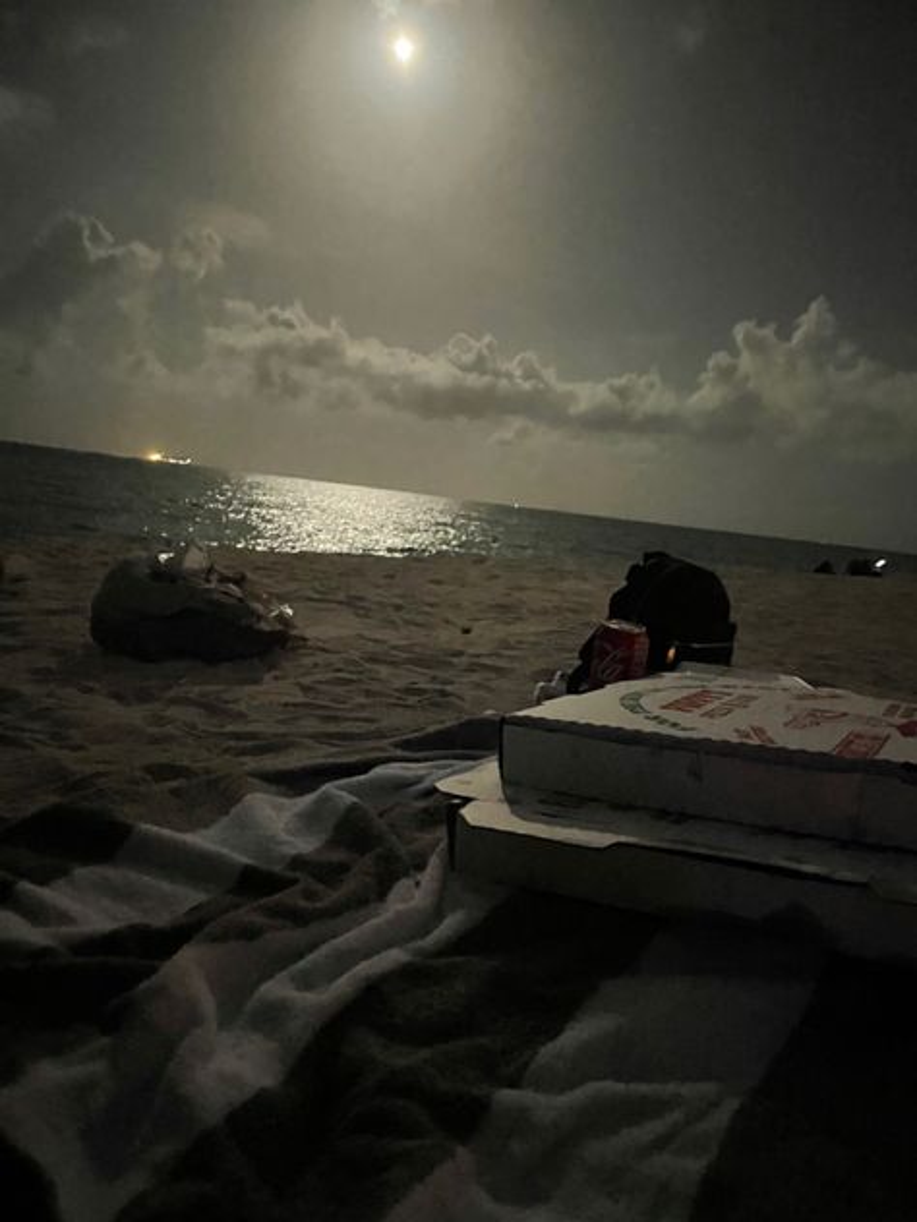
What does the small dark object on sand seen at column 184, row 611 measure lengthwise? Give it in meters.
0.34 metres.
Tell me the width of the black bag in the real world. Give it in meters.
0.22 metres.
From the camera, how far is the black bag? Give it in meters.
1.22 metres.
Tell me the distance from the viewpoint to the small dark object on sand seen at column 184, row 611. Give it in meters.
1.47 metres.
